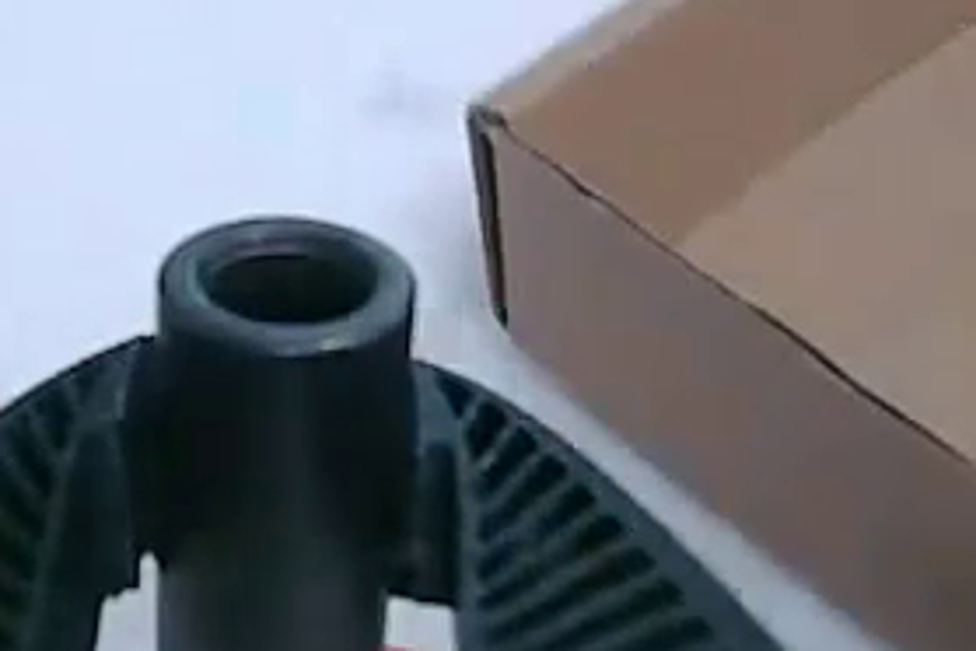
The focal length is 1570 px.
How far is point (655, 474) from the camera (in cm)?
21.5
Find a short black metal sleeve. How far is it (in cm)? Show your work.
Location: (274, 421)
Opposite edges: (138, 474), (414, 474)
Size in pixels = 414 - 138 = 276 px
Actual size: about 2.2 cm
Distance from the camera = focal length * actual size / size in pixels = 1570 * 2.2 / 276 = 12.5 cm
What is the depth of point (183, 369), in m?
0.117
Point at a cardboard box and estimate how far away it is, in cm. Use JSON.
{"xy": [834, 211], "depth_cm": 24.4}
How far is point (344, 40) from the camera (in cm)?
30.4
